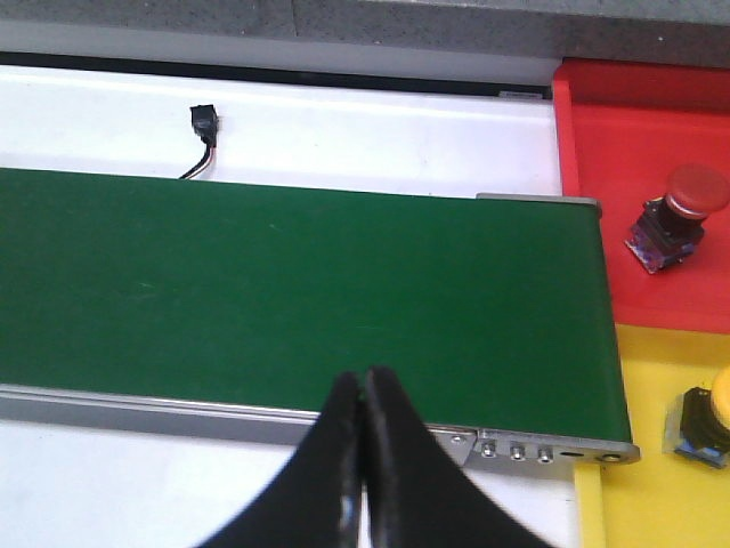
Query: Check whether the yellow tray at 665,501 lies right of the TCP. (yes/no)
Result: Yes
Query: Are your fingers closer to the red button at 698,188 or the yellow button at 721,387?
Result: yellow button
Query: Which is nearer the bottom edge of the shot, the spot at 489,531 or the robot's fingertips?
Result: The spot at 489,531
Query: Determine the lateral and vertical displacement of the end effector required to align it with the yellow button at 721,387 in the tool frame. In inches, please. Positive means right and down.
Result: (7.0, 3.5)
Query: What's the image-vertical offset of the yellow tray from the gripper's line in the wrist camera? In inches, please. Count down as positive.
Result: 6.8
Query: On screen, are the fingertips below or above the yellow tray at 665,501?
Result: Above
